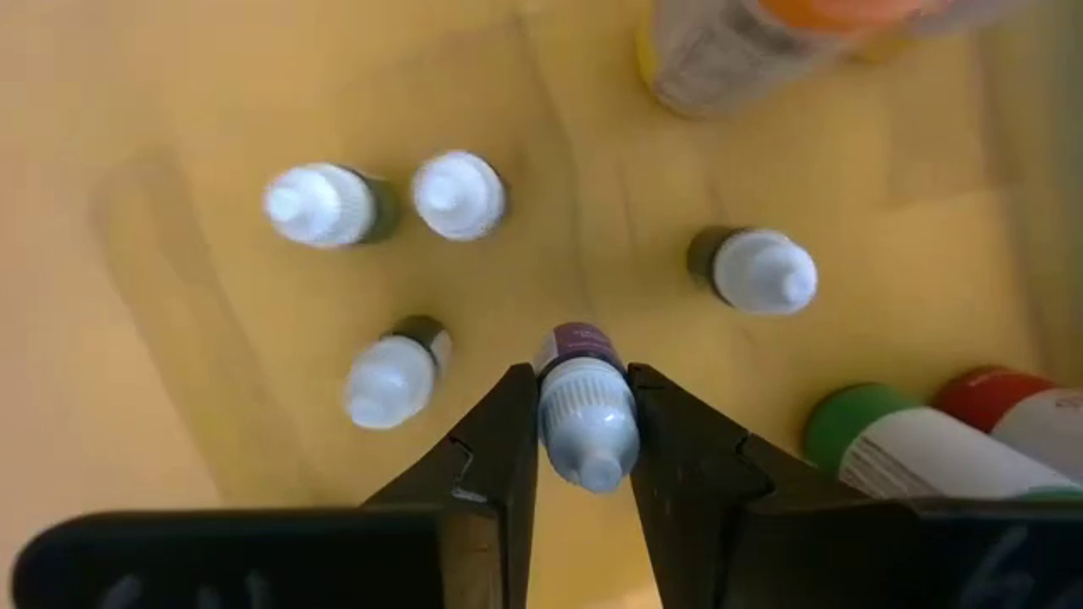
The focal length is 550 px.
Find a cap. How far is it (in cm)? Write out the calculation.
Pixel: (457, 180)
Endpoints: (426, 162), (491, 228)
Span in pixels = √((491 - 426)² + (228 - 162)²) = 93 px
Physical span ≈ 1.8 cm
Depth = focal length × physical span / span in pixels = 550 × 1.8 / 93 = 10.6 cm
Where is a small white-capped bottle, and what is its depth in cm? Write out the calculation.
Pixel: (396, 371)
Endpoints: (374, 345), (425, 405)
Span in pixels = √((425 - 374)² + (405 - 345)²) = 79 px
Physical span ≈ 1.7 cm
Depth = focal length × physical span / span in pixels = 550 × 1.7 / 79 = 11.8 cm
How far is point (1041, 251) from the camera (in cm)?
14.9
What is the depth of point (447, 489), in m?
0.061
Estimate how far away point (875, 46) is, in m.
0.141
